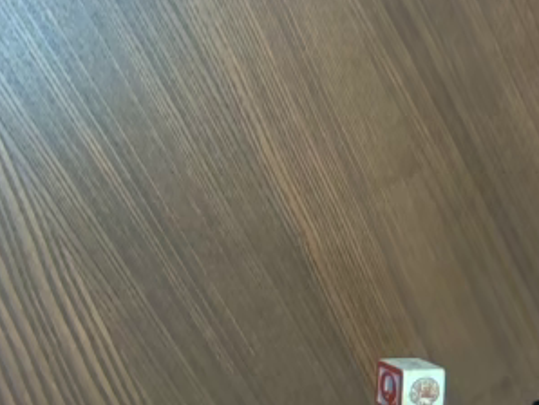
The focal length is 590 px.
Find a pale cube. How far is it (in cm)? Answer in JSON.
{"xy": [409, 378], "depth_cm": 35.0}
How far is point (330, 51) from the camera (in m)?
0.367
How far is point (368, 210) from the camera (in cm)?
37.5
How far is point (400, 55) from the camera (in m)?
0.385
